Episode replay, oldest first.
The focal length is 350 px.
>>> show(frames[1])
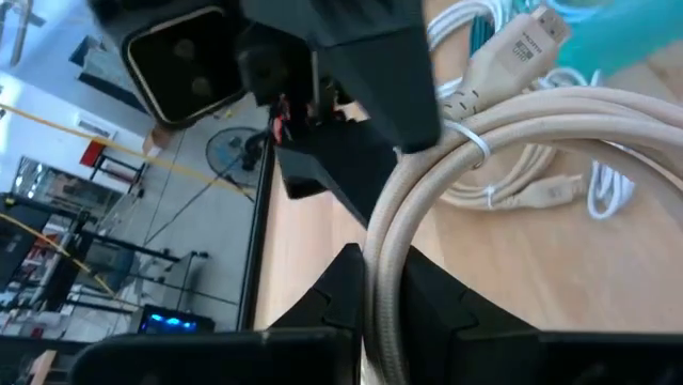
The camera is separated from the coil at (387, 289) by 3.5 inches.
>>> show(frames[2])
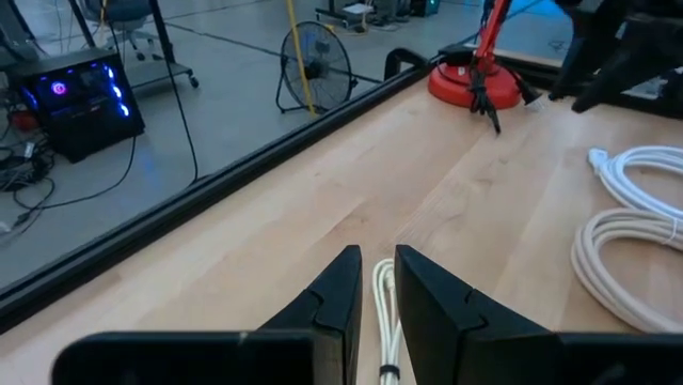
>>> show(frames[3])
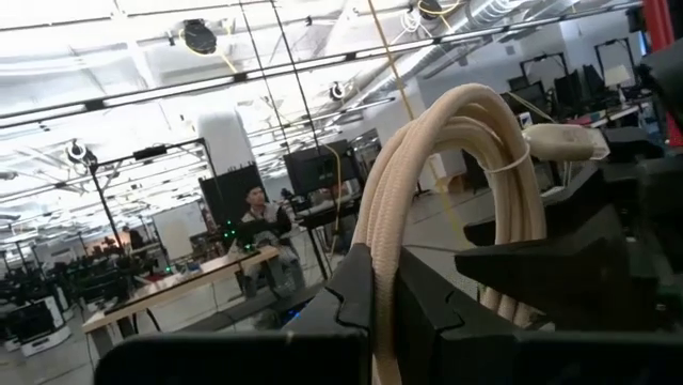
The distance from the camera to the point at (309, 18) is 162.4 inches.
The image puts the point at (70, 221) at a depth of 149.8 inches.
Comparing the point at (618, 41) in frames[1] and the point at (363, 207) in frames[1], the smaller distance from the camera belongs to the point at (363, 207) in frames[1].
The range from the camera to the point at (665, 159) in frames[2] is 15.2 inches.
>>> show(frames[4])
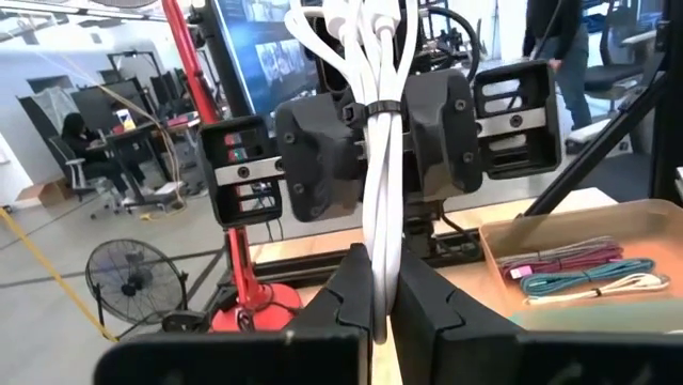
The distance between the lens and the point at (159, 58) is 198.6 inches.
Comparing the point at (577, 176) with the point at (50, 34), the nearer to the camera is the point at (577, 176).
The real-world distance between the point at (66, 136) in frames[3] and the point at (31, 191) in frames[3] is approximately 28.5 inches.
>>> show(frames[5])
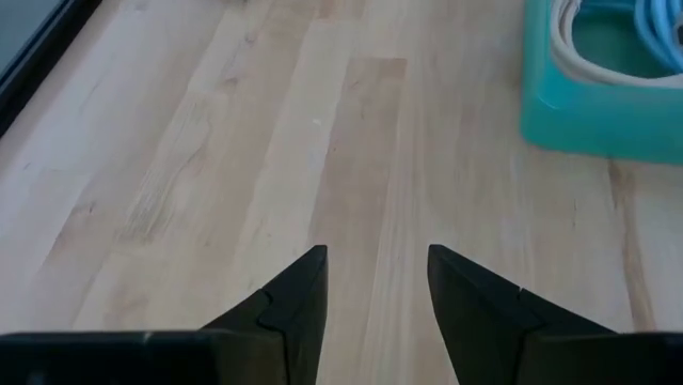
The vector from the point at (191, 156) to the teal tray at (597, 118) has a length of 10.9 inches.
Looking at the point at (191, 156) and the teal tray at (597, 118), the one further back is the point at (191, 156).
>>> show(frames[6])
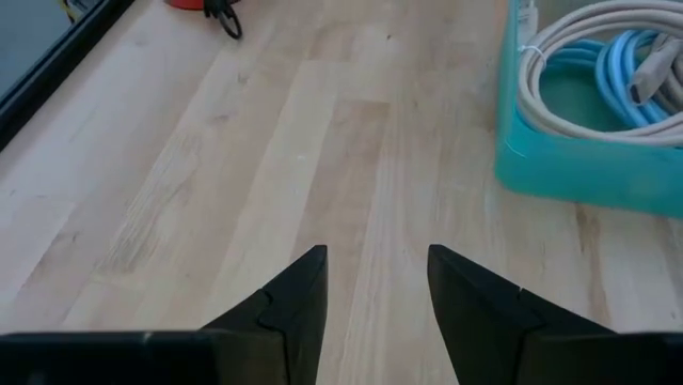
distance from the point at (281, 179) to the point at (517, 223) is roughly 6.9 inches
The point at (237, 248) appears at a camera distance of 9.7 inches.
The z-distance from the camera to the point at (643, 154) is 7.6 inches.
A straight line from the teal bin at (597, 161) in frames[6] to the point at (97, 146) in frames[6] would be 15.4 inches long.
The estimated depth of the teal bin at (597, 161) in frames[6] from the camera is 8.0 inches.
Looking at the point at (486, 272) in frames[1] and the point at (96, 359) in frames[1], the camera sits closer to the point at (96, 359) in frames[1].
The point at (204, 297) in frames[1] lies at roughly 105.6 inches from the camera.
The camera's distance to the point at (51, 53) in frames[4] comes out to 178.8 inches.
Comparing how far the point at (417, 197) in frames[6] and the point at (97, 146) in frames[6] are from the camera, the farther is the point at (97, 146) in frames[6].
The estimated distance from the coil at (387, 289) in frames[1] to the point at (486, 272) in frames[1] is 8.2 inches.
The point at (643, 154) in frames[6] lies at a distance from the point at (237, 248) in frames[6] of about 10.2 inches.
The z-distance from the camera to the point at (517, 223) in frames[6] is 9.3 inches.
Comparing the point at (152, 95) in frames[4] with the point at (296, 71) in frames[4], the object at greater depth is the point at (152, 95) in frames[4].
